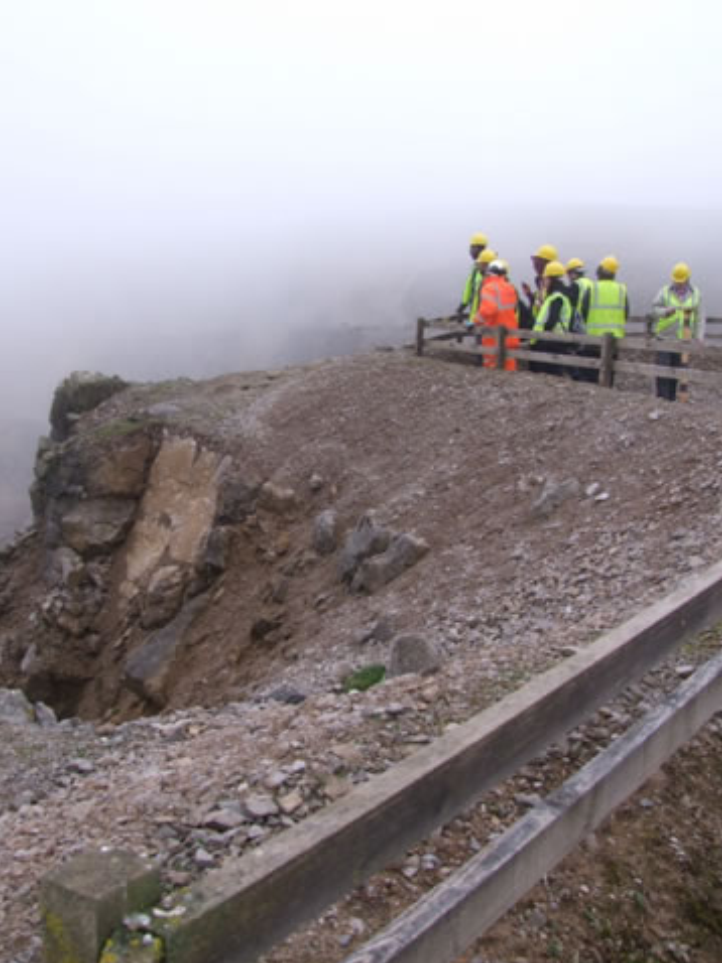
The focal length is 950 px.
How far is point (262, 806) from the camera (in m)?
4.672
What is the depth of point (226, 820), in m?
4.590
